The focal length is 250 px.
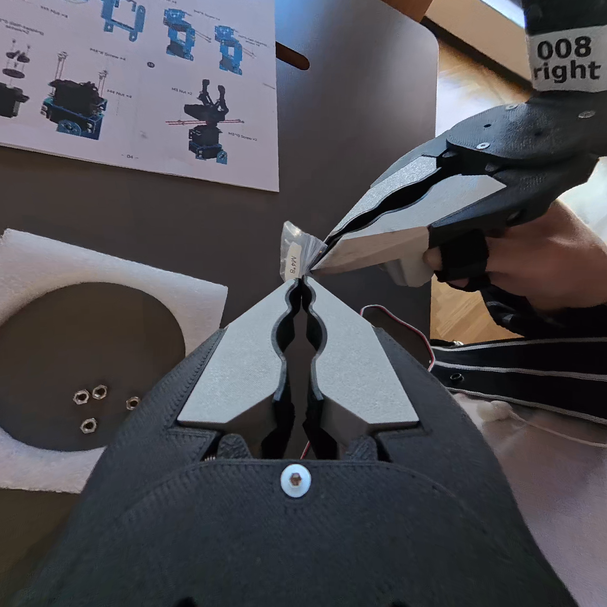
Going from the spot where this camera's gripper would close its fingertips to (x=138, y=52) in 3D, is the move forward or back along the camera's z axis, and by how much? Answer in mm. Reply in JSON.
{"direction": "forward", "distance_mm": 44}

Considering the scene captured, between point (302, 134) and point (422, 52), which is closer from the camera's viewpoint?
point (302, 134)

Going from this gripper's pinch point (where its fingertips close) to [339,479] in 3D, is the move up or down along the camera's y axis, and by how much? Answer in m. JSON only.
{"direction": "down", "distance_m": 0.049}

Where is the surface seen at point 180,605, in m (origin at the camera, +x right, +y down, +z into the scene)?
(-0.018, 0.044, 0.037)

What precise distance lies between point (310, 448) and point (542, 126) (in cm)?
22.2

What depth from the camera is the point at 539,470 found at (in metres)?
0.149

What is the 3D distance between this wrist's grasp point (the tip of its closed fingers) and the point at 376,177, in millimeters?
156

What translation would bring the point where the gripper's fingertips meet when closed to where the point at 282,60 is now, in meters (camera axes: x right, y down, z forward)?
(-0.020, -0.217, 0.090)

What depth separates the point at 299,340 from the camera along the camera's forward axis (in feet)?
0.597

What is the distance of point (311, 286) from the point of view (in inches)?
4.80

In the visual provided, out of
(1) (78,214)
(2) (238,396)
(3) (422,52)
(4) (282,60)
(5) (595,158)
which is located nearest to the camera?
(2) (238,396)

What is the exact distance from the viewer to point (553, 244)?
5.89 inches

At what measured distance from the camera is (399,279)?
0.542ft

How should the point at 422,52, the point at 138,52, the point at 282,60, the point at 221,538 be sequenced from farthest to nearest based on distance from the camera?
the point at 422,52 → the point at 282,60 → the point at 138,52 → the point at 221,538

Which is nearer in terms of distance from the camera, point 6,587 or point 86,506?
point 86,506

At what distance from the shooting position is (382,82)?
279 millimetres

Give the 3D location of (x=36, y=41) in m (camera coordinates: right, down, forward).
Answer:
(-0.182, -0.178, 0.173)

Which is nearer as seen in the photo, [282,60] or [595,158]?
[595,158]

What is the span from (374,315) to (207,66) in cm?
25.0

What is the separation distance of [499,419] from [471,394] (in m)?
0.024

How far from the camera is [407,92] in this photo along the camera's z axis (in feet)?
0.946

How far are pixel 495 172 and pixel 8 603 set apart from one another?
0.307m

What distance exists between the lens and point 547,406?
0.170 metres

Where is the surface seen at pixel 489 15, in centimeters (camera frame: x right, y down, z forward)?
(155.7, -241.0, 213.5)

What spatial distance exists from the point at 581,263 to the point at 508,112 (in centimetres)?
10.1

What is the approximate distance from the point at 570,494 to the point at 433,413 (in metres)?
0.145

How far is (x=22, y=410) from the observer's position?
13.0 cm
